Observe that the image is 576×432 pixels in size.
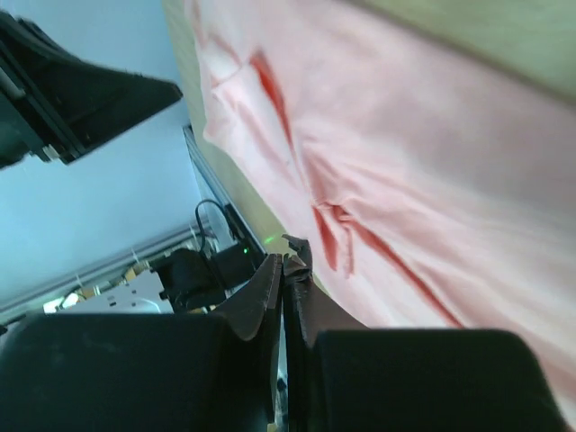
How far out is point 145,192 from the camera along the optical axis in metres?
0.762

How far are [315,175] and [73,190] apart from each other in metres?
0.614

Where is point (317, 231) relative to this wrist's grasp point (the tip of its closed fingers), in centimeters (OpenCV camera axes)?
(2.5, -0.5, 13.6)

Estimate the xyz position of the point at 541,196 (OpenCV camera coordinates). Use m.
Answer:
(0.083, -0.006, 0.115)

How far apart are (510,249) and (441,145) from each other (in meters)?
0.049

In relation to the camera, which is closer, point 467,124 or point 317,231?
point 467,124

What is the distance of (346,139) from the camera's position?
0.649ft

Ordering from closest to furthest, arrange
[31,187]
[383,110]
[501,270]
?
[501,270]
[383,110]
[31,187]

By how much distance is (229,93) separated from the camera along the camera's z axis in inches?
12.94

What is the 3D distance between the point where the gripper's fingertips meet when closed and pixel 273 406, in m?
0.078

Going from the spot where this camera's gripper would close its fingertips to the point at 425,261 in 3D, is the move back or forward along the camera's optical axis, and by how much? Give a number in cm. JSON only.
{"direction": "forward", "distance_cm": 3.3}

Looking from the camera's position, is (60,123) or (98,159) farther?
(98,159)

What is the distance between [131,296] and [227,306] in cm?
44.4

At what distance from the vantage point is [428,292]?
0.633 ft

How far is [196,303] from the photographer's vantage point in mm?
498

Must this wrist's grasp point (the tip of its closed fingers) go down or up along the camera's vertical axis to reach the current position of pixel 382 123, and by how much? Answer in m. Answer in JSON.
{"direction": "up", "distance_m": 0.062}

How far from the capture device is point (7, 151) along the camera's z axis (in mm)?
255

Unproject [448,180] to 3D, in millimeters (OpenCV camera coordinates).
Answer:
(67, -15, 147)

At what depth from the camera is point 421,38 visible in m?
0.135

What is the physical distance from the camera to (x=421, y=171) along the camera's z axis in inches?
6.23

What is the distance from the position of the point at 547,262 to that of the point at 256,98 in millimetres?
219

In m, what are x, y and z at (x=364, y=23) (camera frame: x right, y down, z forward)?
(0.034, -0.086, 0.157)

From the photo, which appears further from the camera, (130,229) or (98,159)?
(130,229)

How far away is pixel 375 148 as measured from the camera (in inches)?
7.12

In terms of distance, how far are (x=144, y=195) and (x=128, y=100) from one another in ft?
1.789

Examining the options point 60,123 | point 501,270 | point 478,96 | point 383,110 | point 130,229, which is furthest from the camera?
point 130,229

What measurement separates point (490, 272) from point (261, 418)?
11.9 cm
